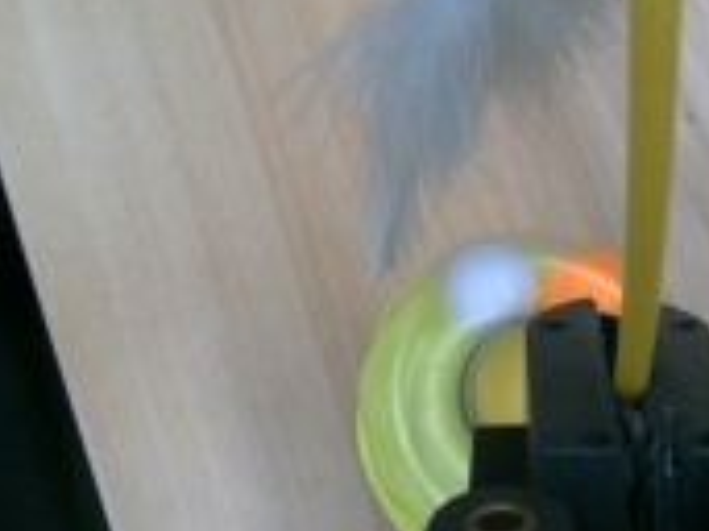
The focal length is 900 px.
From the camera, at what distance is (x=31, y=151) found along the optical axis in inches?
13.04

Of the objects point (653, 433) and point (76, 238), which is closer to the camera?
point (653, 433)

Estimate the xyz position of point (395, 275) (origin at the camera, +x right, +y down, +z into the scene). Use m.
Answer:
(0.015, 0.004, 0.316)

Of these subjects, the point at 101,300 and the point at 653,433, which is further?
the point at 101,300

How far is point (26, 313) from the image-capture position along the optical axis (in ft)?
1.21

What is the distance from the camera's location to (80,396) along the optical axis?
1.046 ft

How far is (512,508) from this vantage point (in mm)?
73

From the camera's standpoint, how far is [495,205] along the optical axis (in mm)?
316

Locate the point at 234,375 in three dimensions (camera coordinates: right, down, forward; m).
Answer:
(-0.039, 0.037, 0.316)

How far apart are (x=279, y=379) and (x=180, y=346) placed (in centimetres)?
3.5

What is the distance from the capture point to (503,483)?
0.283 feet

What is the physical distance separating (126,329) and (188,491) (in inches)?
2.27

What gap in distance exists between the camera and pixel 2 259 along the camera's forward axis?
14.60 inches

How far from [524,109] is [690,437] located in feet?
0.83

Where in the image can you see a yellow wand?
(653, 64)

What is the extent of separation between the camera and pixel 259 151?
1.067 ft

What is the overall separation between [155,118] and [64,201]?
0.04 meters

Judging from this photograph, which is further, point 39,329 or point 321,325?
point 39,329
